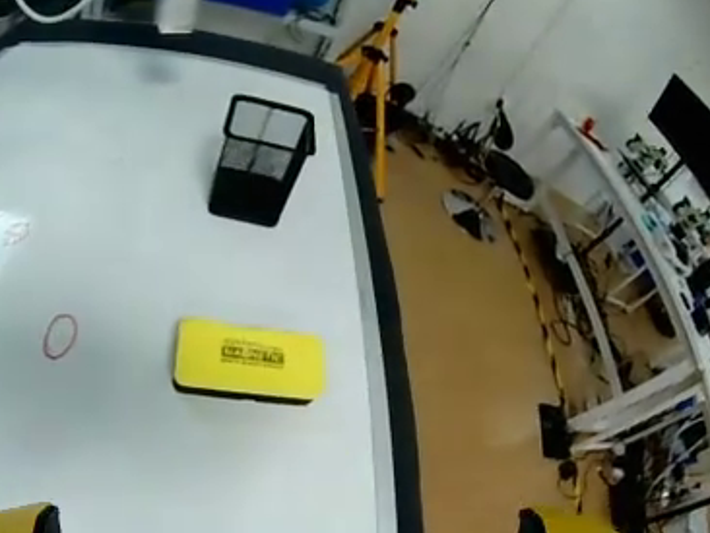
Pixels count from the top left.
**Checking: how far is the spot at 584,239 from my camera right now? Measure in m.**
about 2.91 meters

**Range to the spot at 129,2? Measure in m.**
about 1.50 meters

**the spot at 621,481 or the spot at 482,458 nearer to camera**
the spot at 482,458

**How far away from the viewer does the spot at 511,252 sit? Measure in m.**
about 2.20 meters

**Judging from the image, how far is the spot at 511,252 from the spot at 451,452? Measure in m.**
about 1.31 meters

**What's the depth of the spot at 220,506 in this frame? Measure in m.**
about 0.23 meters

